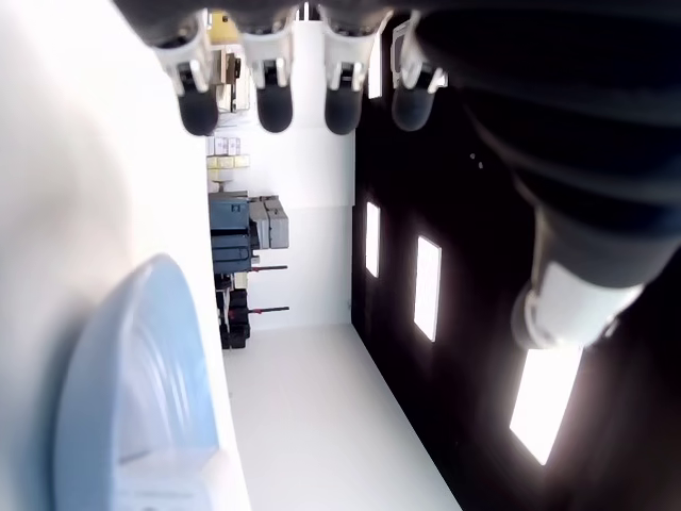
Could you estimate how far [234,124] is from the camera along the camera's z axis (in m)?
5.634

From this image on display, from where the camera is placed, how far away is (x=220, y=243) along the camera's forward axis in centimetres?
473.3

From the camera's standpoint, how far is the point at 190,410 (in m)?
0.159
